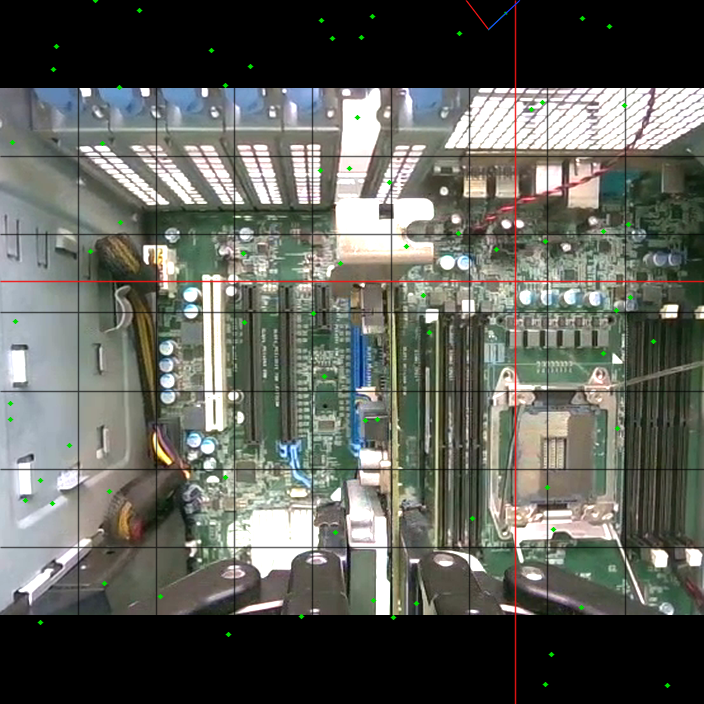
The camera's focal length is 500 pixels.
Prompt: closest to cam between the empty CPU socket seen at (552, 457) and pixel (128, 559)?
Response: Pixel (128, 559).

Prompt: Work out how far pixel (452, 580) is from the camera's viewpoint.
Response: 3.9 inches.

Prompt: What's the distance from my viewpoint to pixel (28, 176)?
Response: 6.8 inches.

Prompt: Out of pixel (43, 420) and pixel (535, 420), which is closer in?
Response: Pixel (43, 420).

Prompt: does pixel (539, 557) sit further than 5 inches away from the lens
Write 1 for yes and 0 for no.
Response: 1

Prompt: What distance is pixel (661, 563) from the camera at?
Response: 11.2 inches.

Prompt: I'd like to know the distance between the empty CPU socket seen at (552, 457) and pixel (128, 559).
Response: 9.2 inches.

